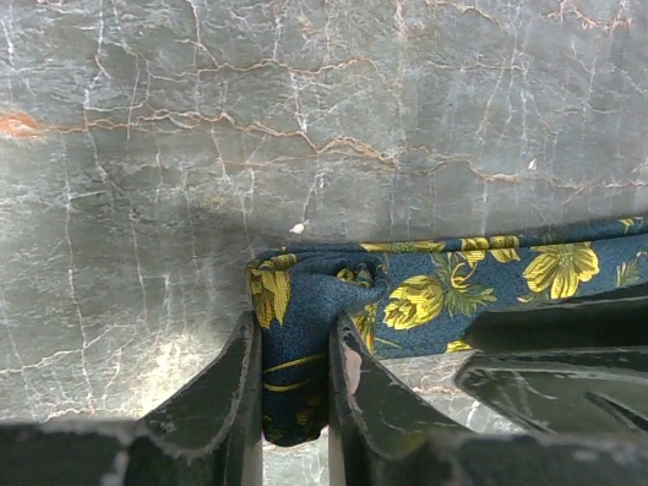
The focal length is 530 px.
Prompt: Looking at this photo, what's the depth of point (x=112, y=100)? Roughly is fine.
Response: 14 cm

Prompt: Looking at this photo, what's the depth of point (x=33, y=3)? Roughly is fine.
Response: 13 cm

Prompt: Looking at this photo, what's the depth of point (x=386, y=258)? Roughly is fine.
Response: 18 cm

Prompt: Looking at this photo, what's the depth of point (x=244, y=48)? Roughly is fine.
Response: 15 cm

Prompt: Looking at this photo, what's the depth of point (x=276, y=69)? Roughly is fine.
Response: 16 cm

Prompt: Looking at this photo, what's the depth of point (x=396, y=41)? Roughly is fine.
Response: 18 cm

